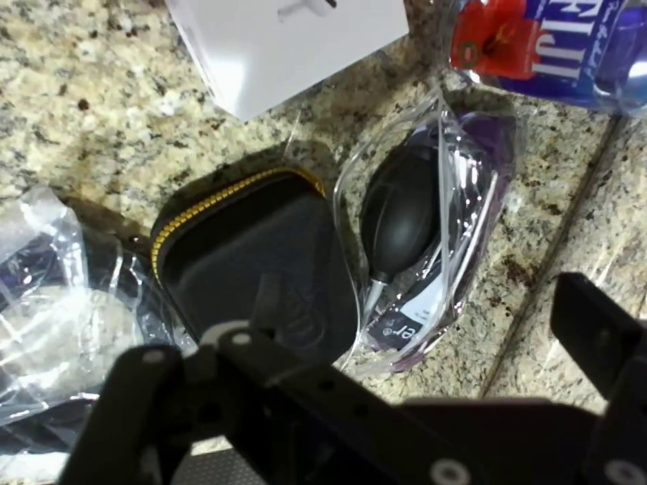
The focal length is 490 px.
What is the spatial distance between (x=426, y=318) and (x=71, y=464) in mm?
275

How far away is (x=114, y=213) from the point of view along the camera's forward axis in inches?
10.35

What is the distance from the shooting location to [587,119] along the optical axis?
0.339m

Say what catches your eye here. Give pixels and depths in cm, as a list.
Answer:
- speckled stone counter [30,120]: 22.6 cm
- white box [293,47]: 22.5 cm
- yellow zip [247,250]: 25.6 cm
- black bulb [400,215]: 30.8 cm

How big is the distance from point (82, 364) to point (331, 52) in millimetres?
214

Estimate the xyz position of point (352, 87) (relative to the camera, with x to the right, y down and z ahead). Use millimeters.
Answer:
(18, -95, 303)

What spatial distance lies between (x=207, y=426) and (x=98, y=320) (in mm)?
175

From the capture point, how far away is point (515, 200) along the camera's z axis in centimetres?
38.1

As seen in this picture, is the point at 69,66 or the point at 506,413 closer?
the point at 506,413

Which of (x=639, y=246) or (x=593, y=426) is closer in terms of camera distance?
(x=593, y=426)

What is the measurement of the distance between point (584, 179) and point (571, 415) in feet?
0.952

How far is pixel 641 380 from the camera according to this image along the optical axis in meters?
0.092

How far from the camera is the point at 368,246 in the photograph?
12.94 inches

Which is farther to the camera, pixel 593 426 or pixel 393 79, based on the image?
pixel 393 79

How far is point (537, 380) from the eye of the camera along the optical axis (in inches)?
13.85

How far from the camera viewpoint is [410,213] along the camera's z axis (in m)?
0.307

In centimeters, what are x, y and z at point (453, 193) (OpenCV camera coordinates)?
(7.7, -2.9, 29.1)

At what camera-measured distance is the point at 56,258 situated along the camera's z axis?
0.750ft
